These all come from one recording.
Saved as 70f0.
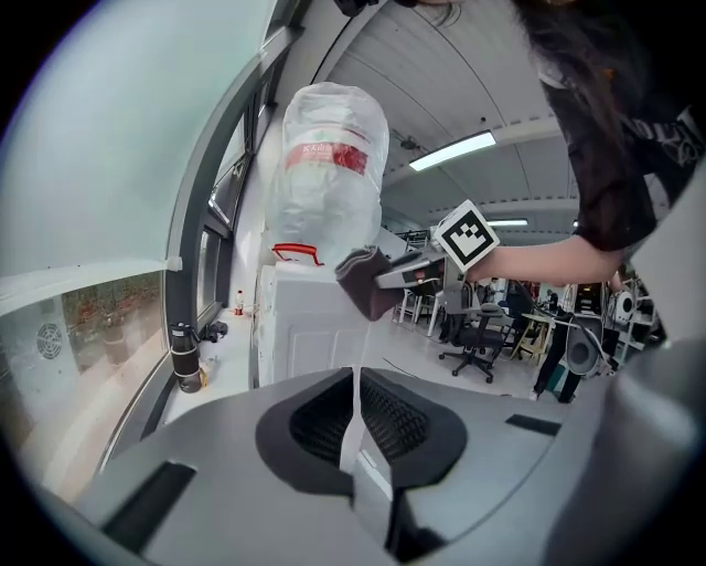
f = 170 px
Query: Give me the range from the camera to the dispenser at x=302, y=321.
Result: 10.6 in
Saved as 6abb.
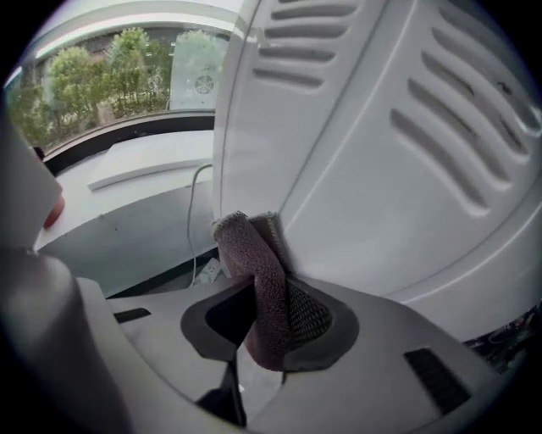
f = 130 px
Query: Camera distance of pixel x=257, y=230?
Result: 4.0 in
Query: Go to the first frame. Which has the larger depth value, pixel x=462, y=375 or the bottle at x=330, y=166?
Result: pixel x=462, y=375
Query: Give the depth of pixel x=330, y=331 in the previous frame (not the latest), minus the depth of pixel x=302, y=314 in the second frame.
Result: 9.0 in
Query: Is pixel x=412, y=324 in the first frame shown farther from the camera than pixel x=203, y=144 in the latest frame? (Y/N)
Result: Y
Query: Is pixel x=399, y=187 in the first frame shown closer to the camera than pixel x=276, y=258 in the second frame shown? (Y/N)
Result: N
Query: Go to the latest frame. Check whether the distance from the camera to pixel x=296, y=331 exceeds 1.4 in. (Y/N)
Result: Y
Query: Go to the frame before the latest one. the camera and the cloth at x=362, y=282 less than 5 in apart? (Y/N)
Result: N
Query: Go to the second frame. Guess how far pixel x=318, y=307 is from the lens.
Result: 2.5 in
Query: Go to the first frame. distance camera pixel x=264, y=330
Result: 12.4 in
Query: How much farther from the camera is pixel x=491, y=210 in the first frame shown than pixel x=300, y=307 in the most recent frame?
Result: 108.6 in
